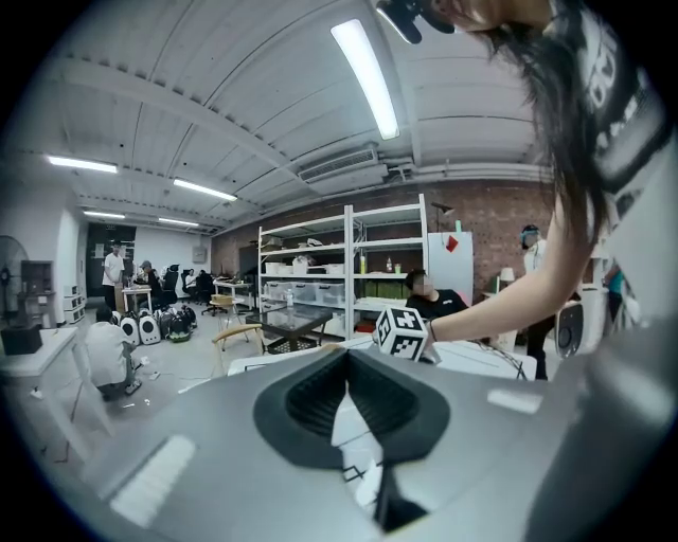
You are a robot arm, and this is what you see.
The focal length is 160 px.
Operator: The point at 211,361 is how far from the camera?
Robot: It's about 1.58m away.
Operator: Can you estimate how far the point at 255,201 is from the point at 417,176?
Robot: About 3.86m, straight-line.
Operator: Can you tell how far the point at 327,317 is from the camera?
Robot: 1.59m from the camera.
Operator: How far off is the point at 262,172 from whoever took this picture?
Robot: About 2.55m.
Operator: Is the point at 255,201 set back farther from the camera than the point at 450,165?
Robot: yep
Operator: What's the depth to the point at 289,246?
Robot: Roughly 3.57m from the viewpoint.
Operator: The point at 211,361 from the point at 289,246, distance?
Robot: Around 2.71m, point to point.
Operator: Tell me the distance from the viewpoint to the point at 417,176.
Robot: I'd estimate 2.15m.
